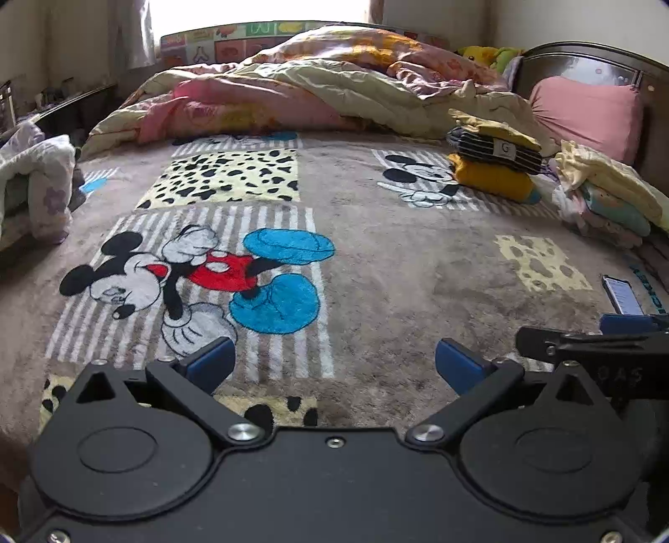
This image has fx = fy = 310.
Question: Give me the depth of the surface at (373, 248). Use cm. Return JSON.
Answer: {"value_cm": 39.9}

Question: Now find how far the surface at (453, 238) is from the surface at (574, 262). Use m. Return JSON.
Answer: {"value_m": 0.224}

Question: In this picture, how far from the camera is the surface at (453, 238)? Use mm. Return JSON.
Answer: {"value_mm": 424}

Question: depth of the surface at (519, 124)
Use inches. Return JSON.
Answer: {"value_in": 32.3}

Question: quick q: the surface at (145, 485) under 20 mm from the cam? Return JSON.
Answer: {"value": false}

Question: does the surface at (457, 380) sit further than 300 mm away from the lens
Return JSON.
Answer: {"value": false}

